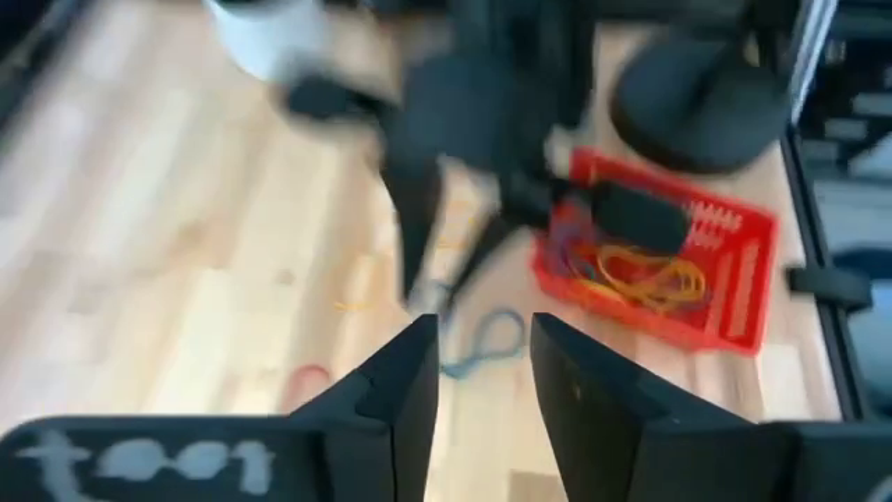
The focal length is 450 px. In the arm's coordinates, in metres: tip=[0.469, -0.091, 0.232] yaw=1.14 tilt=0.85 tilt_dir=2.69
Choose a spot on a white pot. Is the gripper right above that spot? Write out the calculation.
White pot: at (273, 29)
Where the gripper would land: (457, 445)
Offset right in the picture ≈ -0.166 m
Offset up in the picture ≈ 0.340 m
Picture right, in the arm's axes = (cos(yaw), sin(yaw)) = (cos(1.14), sin(1.14)) = (0.418, 0.909)
Picture up, in the arm's axes = (-sin(yaw), cos(yaw)) = (-0.909, 0.418)
Move = offset right · picture right + offset up · picture up = -0.166 · (0.418, 0.909) + 0.340 · (-0.909, 0.418) = (-0.378, -0.009) m
New position = tip + move = (0.469, -0.091) + (-0.378, -0.009) = (0.091, -0.100) m
Length of the move = √((-0.378)² + (-0.009)²) = 0.378 m
Lined up (within 0.02 m)? 0.378 ≥ 0.02, so no
